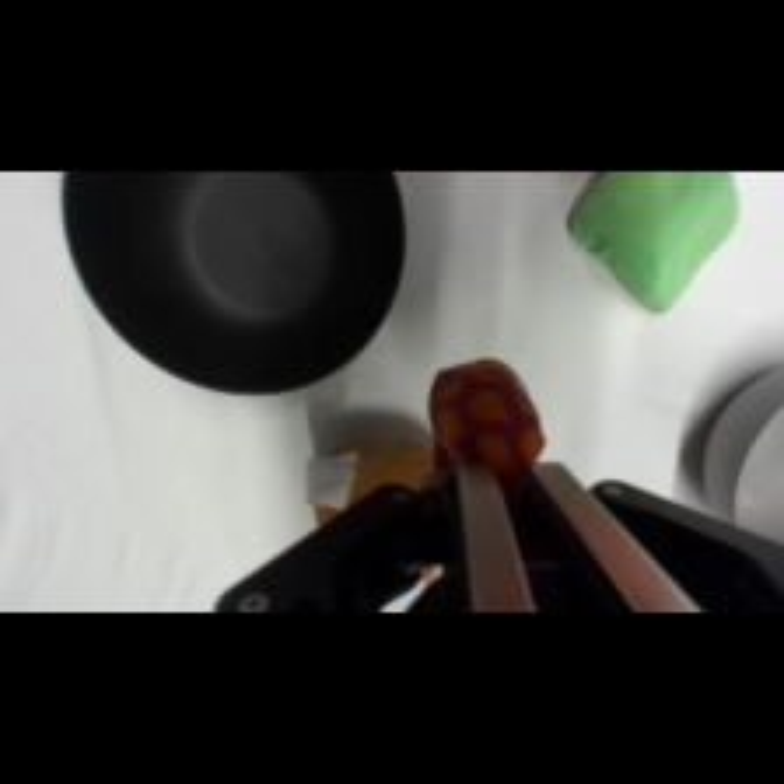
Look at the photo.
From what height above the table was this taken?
Roughly 31.0 centimetres

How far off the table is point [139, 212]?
Roughly 2.3 centimetres

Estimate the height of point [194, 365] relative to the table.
Roughly 5.2 centimetres

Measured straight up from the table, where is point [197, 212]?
Roughly 0.0 centimetres

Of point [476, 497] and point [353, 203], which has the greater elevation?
Point [476, 497]

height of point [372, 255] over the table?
Roughly 3.2 centimetres

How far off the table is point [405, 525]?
Roughly 21.7 centimetres

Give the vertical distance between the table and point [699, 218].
Roughly 4.3 centimetres

